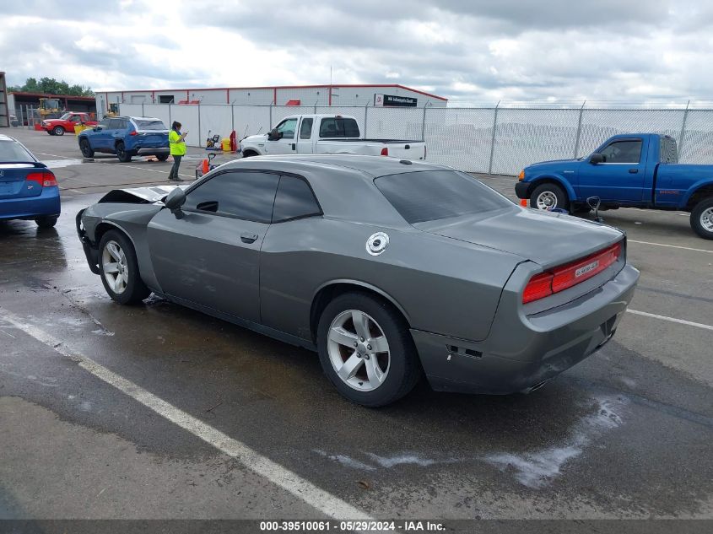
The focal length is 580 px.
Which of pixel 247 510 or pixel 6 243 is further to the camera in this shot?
pixel 6 243

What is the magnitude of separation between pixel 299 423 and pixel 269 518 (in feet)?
2.95

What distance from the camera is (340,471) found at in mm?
3115

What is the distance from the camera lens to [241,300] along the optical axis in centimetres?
440

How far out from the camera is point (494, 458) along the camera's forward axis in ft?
10.8

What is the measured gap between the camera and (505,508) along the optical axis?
285 cm

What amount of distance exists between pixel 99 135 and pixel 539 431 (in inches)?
909

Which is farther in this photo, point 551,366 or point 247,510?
point 551,366

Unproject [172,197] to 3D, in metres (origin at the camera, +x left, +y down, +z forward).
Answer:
(1.51, -0.57, 4.79)

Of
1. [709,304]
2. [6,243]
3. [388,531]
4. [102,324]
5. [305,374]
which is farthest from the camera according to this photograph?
[6,243]

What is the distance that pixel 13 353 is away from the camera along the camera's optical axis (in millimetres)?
4566

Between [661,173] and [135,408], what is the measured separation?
10011 millimetres

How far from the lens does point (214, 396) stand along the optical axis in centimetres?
396

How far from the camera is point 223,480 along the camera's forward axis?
3018mm

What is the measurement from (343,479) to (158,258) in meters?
2.89

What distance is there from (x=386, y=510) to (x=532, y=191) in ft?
33.8

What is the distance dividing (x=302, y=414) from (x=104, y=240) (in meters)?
3.19

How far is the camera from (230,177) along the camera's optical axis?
4715 mm

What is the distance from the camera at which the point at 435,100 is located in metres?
41.0

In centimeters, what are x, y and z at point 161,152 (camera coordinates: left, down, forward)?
(734, -432, 2198)

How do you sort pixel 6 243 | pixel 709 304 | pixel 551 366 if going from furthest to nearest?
pixel 6 243
pixel 709 304
pixel 551 366

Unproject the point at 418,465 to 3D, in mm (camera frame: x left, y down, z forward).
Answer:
(-342, 1085, 3197)

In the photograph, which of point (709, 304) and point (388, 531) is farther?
point (709, 304)
